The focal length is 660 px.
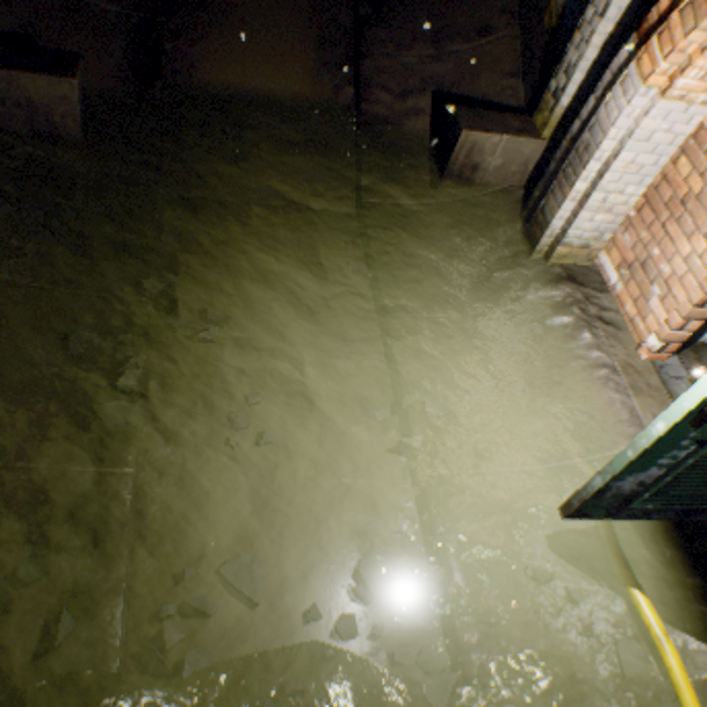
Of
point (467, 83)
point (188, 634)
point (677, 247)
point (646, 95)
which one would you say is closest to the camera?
point (188, 634)

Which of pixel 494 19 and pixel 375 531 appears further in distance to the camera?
pixel 494 19

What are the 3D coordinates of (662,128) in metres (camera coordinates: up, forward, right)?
(1.37, 4.12, 1.86)

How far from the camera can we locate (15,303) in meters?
3.84

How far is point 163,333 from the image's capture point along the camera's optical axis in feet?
14.0

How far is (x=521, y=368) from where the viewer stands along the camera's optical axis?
4.52 metres

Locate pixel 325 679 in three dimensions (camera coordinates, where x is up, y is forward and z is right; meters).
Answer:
(-1.46, 2.95, -0.14)

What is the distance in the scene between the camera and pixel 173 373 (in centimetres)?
409

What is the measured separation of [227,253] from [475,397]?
2087mm

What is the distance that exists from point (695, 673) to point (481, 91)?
4575 millimetres

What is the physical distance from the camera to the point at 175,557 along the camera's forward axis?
11.1ft

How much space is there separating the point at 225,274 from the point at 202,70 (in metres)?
1.93

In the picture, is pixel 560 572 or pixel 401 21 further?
pixel 401 21

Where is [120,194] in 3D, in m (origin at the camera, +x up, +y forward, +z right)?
(1.18, 4.77, -1.74)

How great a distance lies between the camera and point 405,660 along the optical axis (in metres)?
3.37

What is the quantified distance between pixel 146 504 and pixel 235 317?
148 centimetres

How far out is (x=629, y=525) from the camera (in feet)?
12.5

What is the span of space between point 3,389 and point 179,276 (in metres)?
1.46

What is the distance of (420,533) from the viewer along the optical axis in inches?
151

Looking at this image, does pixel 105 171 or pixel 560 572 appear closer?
pixel 560 572

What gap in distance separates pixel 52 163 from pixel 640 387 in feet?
14.3

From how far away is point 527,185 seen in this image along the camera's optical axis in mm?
5529

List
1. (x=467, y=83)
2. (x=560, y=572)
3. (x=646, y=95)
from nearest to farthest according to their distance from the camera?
(x=560, y=572), (x=646, y=95), (x=467, y=83)
